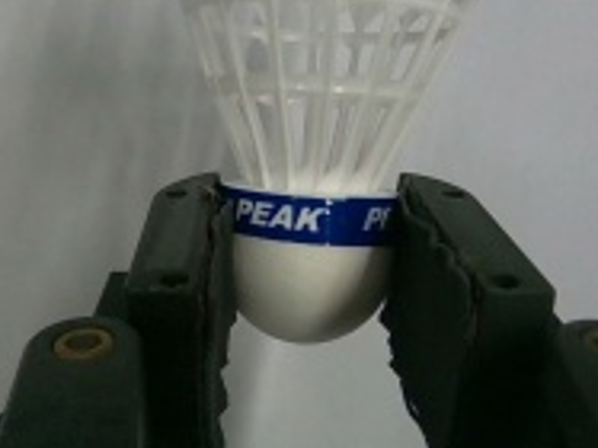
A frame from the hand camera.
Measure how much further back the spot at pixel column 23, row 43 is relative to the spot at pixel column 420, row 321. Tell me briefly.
The spot at pixel column 23, row 43 is farther by 2.6 inches.
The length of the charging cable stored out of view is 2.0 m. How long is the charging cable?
The charging cable is 2.0 m long.
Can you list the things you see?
A shuttlecock and dark gripper jaws.
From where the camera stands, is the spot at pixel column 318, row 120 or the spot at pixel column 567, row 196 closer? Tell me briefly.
The spot at pixel column 318, row 120 is closer to the camera.
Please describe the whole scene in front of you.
My two dark gripper jaws are on either side of a white shuttlecock, with its rounded base pointing down and its ribbed skirt pointing up. A blue band with white lettering runs around it. The background is a plain, pale grey surface.
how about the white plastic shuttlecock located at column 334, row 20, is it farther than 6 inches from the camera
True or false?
false
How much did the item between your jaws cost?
I can't tell its price from a photo.
